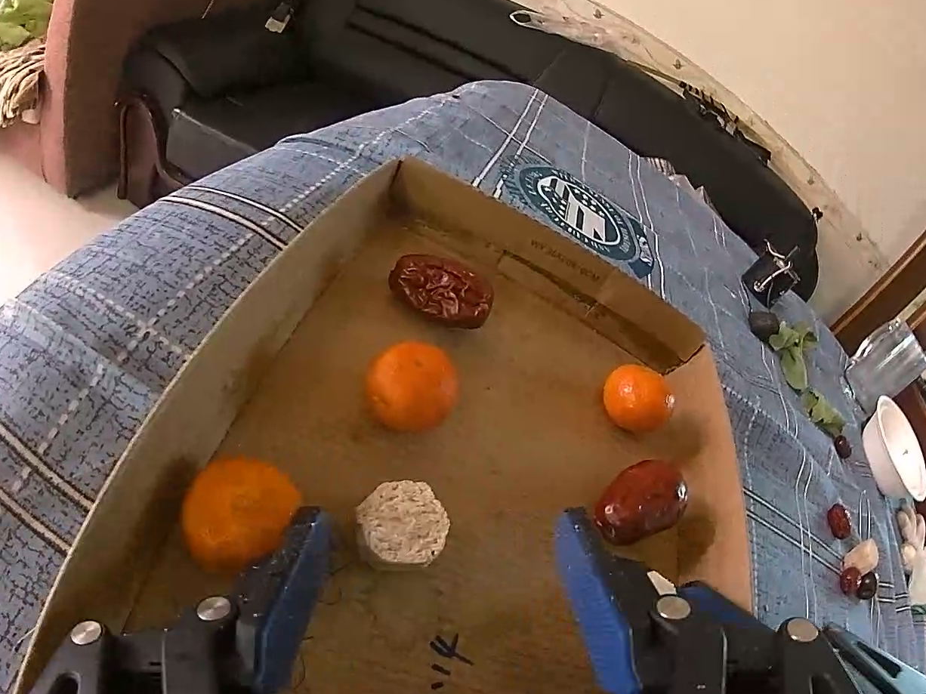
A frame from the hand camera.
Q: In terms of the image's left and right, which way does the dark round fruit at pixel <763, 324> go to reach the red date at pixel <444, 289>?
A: left
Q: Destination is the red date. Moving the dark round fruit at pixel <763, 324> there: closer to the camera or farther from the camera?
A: closer
